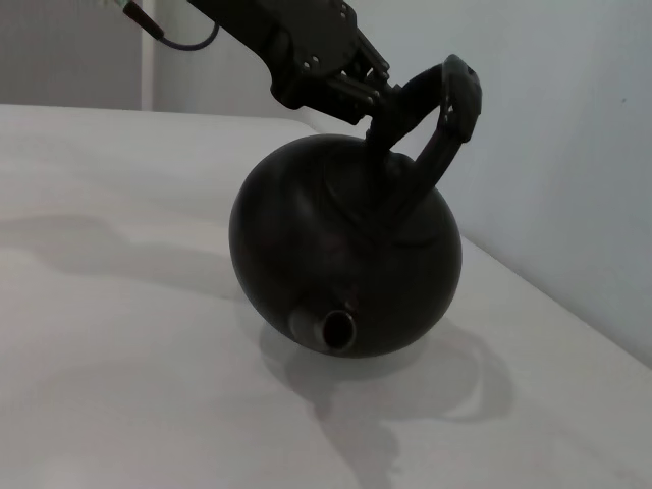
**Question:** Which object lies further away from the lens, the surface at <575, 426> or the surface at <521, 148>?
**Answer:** the surface at <521, 148>

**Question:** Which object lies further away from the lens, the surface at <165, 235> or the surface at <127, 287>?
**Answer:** the surface at <165, 235>

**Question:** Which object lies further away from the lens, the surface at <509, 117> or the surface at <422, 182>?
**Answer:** the surface at <509, 117>

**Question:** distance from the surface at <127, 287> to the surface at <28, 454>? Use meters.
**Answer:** 0.149 meters

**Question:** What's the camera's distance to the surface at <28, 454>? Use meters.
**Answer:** 0.272 meters

